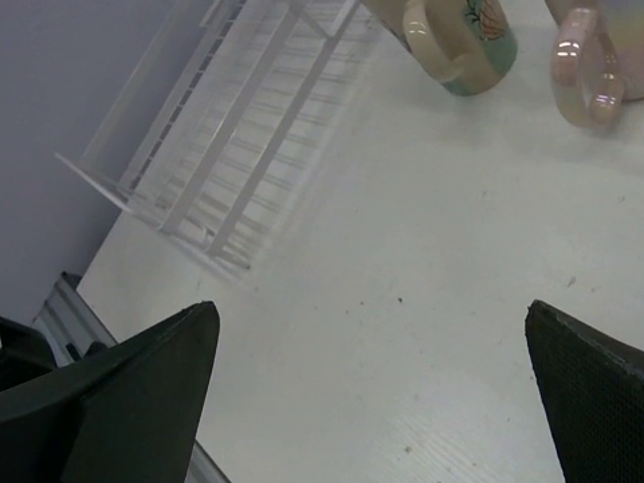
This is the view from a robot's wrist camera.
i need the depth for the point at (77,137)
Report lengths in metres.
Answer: 0.756
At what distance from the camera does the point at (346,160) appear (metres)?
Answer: 0.519
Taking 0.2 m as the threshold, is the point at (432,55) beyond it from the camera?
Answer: yes
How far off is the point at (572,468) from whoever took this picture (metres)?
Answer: 0.110
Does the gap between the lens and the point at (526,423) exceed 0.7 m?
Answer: no
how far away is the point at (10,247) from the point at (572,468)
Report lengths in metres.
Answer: 0.802
